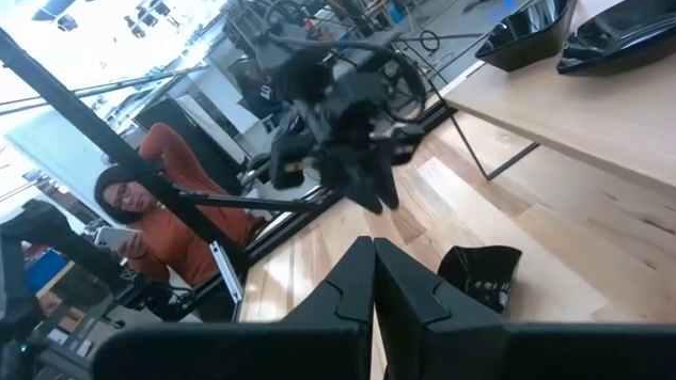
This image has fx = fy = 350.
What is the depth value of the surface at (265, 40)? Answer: 38 centimeters.
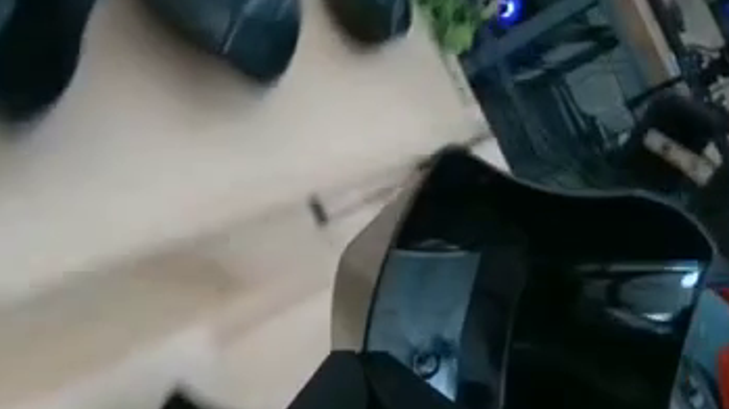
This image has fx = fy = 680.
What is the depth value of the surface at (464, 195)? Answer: 14 centimeters.
